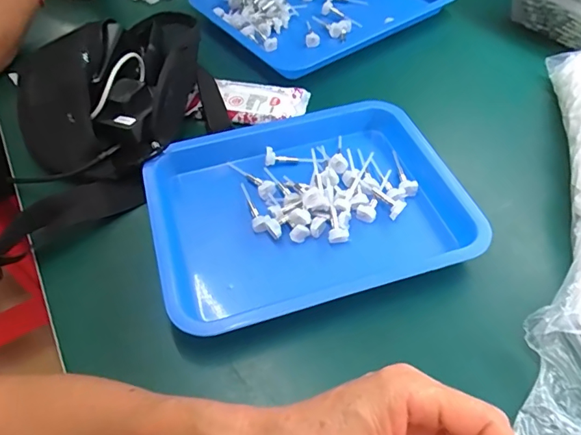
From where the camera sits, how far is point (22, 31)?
0.661 metres

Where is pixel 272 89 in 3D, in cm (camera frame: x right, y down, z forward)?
(-2.2, -15.5, 57.4)

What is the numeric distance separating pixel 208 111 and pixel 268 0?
247 millimetres

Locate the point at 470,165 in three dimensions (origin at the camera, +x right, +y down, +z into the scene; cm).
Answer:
(19.8, -5.7, 52.1)

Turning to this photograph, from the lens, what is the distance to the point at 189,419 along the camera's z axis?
24.6 centimetres

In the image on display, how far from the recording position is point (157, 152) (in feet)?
1.579

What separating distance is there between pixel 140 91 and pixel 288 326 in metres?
0.309

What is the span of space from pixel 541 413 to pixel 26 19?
0.759m

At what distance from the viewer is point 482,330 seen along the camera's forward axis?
0.419 metres

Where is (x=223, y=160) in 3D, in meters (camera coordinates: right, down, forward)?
(-0.071, -0.062, 0.506)

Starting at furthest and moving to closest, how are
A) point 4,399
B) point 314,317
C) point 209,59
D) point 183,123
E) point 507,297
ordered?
point 209,59 > point 183,123 > point 507,297 > point 314,317 > point 4,399

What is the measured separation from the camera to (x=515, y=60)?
637 millimetres

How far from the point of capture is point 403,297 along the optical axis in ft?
1.322

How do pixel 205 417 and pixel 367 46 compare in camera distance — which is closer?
pixel 205 417

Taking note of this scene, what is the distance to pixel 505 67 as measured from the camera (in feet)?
2.062

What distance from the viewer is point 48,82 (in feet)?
1.852

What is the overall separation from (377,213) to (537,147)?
0.746 feet

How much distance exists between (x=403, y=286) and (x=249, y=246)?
14.5 centimetres

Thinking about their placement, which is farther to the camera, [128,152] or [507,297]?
[128,152]

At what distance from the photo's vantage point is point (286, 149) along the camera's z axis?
52.0 cm

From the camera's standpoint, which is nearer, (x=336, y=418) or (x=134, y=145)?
(x=336, y=418)

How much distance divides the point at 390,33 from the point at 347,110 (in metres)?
0.214

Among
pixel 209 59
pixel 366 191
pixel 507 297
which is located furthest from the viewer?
pixel 209 59
